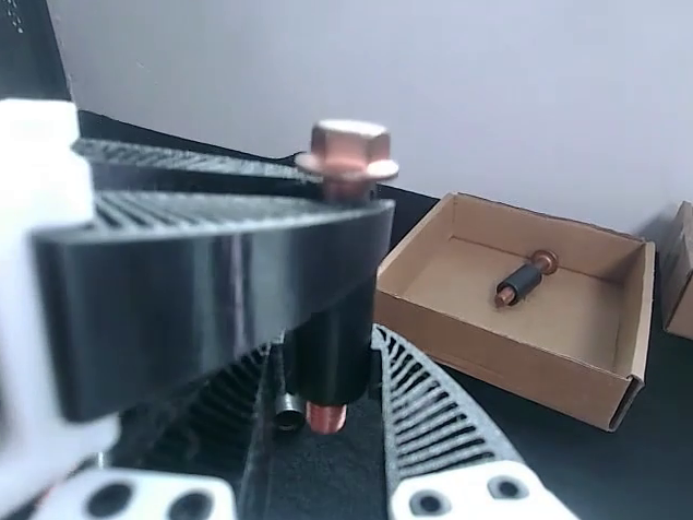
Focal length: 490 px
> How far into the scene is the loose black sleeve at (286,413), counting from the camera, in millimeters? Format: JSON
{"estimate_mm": 268}
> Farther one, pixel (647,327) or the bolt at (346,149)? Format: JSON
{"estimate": "pixel (647,327)"}
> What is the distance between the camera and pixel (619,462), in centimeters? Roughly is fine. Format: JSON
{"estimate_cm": 25}
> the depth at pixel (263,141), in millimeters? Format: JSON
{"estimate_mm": 563}
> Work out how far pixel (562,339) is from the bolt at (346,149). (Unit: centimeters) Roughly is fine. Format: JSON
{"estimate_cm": 28}
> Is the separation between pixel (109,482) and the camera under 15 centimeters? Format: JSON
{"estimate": true}
